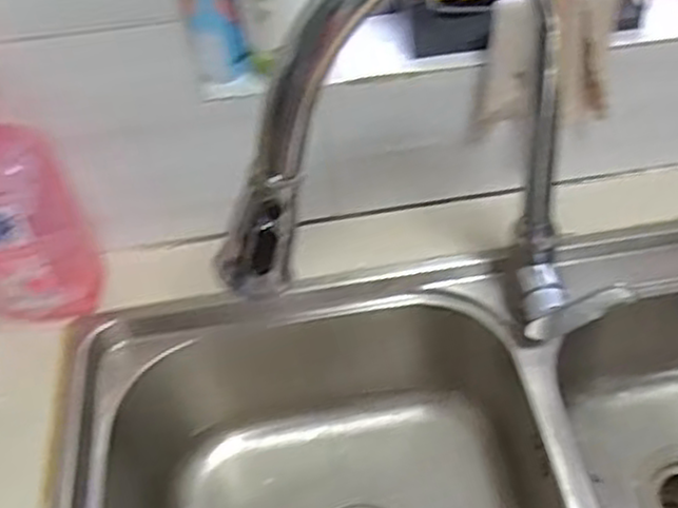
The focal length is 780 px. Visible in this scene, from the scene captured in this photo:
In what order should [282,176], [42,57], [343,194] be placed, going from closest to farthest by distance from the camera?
[282,176] → [42,57] → [343,194]

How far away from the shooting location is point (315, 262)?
0.800 metres

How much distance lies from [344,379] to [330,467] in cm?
9.4

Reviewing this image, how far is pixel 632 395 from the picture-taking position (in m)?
0.803

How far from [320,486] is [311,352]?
0.143m

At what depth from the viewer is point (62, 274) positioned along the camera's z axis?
729 millimetres

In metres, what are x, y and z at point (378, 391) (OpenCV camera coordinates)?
(0.044, 0.150, 0.857)

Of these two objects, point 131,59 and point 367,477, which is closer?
point 131,59

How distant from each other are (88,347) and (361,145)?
0.313 m

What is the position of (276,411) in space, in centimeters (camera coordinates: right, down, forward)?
(-6.3, 16.5, 83.0)

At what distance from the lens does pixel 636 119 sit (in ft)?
2.812

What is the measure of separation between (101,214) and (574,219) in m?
0.462

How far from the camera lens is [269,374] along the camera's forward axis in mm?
824

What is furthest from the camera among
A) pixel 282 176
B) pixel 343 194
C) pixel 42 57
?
pixel 343 194

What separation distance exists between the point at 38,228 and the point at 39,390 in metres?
0.163

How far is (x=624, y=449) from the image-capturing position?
2.526 feet

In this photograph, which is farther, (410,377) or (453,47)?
(410,377)

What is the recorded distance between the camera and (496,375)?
0.768 m

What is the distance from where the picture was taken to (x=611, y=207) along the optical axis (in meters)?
0.794

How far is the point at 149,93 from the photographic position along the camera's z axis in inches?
27.48

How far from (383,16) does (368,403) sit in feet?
1.330

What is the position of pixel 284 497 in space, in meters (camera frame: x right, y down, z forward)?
(-0.055, 0.254, 0.827)
